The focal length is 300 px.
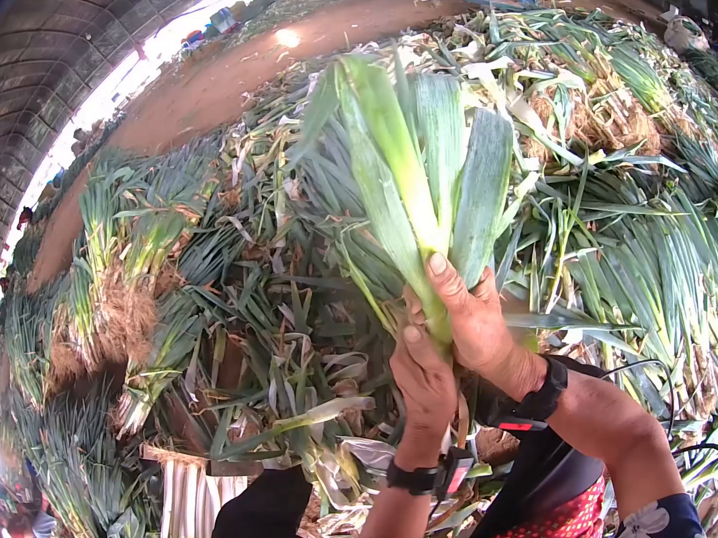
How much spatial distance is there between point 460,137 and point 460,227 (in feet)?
0.232

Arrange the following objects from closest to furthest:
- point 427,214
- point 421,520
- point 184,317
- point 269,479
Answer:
point 427,214
point 421,520
point 269,479
point 184,317

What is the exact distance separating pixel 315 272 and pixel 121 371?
1182 mm

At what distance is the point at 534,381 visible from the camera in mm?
230

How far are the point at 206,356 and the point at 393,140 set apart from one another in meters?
1.087

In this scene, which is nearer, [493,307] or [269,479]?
[493,307]

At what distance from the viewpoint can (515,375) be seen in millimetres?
231

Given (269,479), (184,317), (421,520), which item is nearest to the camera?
(421,520)

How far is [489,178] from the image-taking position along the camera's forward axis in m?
0.199

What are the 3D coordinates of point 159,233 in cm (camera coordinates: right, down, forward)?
(-89.0, -16.7, 111.4)

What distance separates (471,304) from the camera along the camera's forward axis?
0.751ft

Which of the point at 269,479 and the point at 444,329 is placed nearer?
the point at 444,329

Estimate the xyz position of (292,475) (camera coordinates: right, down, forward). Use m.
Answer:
(-0.168, 0.495, 0.586)

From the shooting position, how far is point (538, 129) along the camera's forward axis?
842 millimetres

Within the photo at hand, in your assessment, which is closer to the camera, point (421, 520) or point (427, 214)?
point (427, 214)

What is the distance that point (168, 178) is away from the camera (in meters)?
1.314

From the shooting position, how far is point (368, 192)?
0.738ft

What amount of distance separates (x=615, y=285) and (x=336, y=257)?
83.7cm

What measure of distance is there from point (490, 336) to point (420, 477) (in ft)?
0.585

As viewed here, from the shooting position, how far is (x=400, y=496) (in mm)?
250

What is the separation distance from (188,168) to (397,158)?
1.626 metres

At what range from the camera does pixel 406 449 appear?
276 mm

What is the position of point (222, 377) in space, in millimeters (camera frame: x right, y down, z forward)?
(-495, 383, 948)
